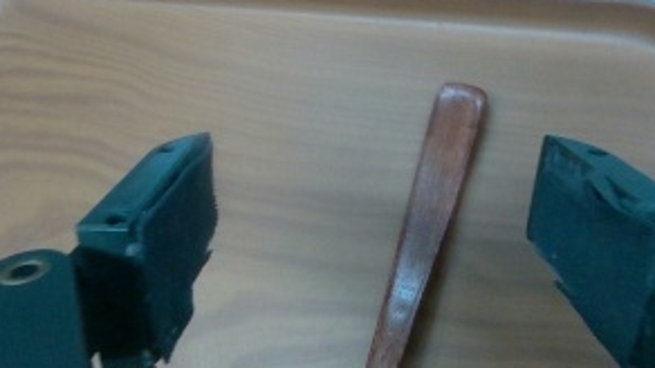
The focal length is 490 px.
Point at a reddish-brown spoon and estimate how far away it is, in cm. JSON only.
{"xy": [456, 122], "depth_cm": 15.9}
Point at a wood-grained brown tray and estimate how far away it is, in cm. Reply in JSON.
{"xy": [75, 68], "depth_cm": 24.2}
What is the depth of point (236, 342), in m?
0.160
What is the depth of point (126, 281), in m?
0.070
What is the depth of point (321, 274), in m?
0.158
